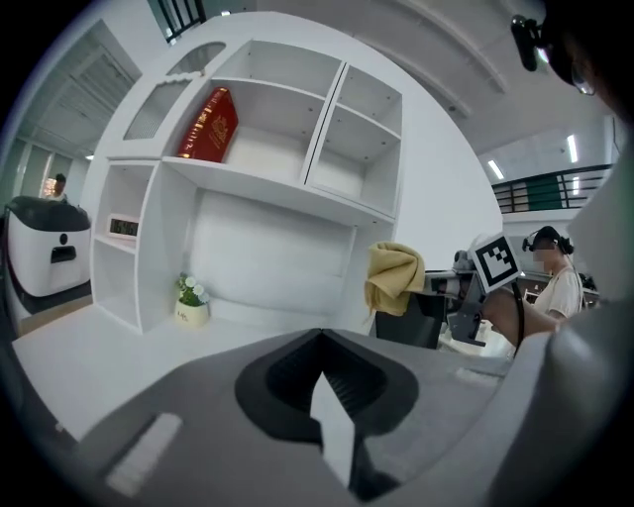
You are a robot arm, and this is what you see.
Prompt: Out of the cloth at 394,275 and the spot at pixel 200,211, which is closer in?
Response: cloth at 394,275

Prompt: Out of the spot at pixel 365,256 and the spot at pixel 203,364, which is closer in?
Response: spot at pixel 203,364

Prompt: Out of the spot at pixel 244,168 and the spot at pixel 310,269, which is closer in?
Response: spot at pixel 244,168

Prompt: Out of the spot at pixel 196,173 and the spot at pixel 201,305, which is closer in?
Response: spot at pixel 196,173

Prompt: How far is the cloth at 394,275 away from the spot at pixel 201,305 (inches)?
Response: 23.4

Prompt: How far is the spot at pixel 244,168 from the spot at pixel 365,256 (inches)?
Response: 18.7

